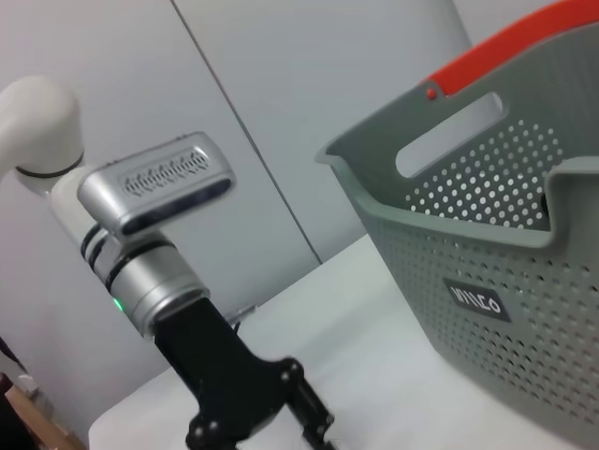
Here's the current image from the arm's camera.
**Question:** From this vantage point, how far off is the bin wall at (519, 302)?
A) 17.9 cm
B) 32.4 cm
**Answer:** B

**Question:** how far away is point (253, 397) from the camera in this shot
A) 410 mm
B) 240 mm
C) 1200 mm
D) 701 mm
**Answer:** A

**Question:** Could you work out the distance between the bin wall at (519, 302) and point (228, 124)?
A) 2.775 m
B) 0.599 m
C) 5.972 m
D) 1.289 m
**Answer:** B

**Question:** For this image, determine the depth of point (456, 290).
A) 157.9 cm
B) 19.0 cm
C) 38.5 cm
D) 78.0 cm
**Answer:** C

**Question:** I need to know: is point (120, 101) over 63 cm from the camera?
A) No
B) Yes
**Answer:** B

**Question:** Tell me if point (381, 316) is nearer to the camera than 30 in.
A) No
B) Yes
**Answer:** B

